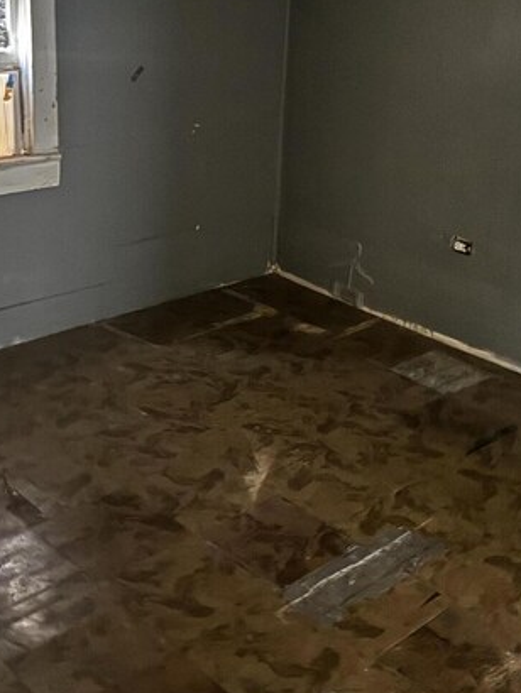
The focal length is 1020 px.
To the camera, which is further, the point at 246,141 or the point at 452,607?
the point at 246,141

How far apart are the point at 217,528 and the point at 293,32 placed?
217cm

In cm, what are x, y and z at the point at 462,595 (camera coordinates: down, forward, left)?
(58, 246, -47)

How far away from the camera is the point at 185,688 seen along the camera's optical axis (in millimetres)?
2140

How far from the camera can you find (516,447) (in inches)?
121

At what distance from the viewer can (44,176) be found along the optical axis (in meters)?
3.39

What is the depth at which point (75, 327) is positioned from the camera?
145 inches

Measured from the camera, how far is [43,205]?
3.44m

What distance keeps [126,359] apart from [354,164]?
119 centimetres

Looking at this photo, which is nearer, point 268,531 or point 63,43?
point 268,531

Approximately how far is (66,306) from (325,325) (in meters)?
0.96

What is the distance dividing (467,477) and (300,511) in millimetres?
523

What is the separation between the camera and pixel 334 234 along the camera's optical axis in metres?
4.06

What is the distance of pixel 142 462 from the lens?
289 centimetres

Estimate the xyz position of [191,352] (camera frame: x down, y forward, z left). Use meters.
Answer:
(0.02, 3.55, 0.24)

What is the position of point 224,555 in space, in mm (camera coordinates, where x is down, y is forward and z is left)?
(500, 2535, 87)

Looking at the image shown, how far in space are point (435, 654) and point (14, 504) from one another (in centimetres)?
112

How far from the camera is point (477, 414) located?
10.7 ft

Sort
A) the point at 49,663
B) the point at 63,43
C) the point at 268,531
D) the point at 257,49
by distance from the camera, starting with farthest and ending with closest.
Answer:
the point at 257,49, the point at 63,43, the point at 268,531, the point at 49,663

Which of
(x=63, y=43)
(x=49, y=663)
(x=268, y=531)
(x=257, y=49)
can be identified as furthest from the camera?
(x=257, y=49)

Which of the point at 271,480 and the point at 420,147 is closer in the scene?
the point at 271,480

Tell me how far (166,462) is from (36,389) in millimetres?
593

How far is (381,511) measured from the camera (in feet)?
8.98
